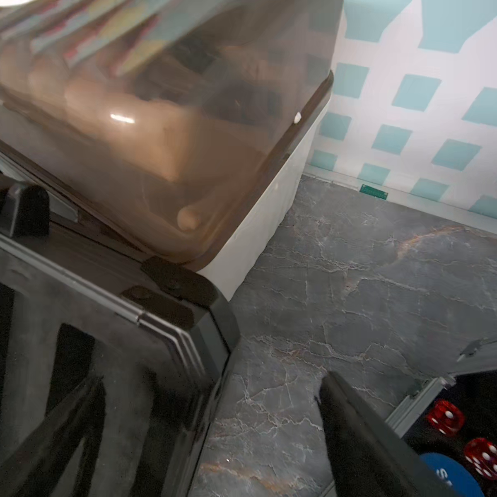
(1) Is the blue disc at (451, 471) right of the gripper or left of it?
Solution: Right for the blue disc at (451, 471).
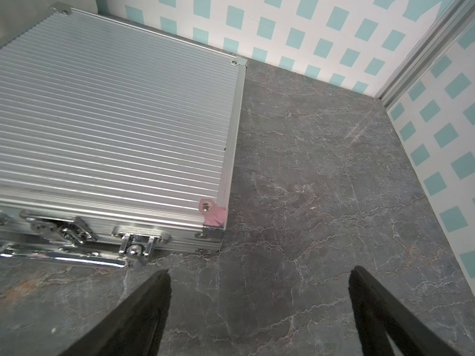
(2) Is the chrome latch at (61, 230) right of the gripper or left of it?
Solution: Left for the chrome latch at (61, 230).
